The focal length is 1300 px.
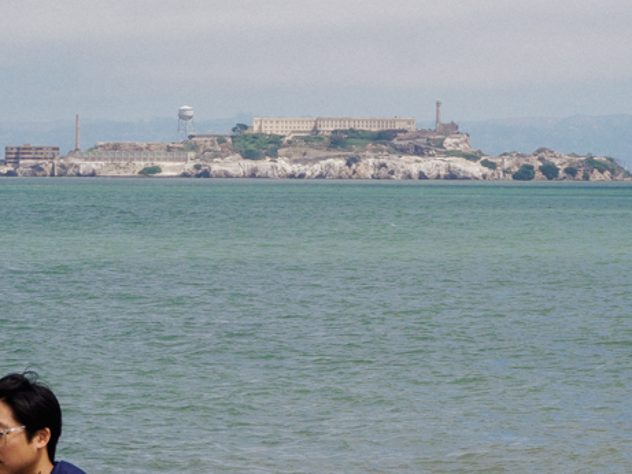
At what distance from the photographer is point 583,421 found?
1836 cm

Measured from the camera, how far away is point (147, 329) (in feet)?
96.9

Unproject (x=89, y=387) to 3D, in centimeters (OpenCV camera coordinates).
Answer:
(-368, 244, 2136)

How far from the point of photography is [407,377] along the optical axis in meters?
22.4

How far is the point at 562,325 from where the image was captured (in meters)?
30.7

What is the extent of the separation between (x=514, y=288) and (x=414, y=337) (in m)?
13.4

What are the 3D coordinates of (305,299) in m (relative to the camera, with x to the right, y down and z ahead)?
(-0.31, 1.76, 36.92)

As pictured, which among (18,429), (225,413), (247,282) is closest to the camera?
(18,429)

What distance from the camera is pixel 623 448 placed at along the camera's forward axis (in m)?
16.4

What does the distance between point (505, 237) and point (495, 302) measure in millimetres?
35730

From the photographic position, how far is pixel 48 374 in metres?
22.9

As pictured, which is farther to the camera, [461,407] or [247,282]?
[247,282]

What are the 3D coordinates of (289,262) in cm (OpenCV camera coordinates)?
(-103, 100, 5165)

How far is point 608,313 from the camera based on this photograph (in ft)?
111

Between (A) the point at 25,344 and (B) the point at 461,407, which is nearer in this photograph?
(B) the point at 461,407

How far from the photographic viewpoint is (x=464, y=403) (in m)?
19.8

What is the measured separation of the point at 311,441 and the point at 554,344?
1142 centimetres

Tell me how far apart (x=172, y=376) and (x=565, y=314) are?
13779mm

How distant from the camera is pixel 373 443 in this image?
1670 cm

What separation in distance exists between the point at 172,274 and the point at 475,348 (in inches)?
818

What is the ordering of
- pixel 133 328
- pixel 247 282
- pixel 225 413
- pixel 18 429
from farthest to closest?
1. pixel 247 282
2. pixel 133 328
3. pixel 225 413
4. pixel 18 429

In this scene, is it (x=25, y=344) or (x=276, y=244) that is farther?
(x=276, y=244)

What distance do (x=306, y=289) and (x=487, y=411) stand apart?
21071 mm
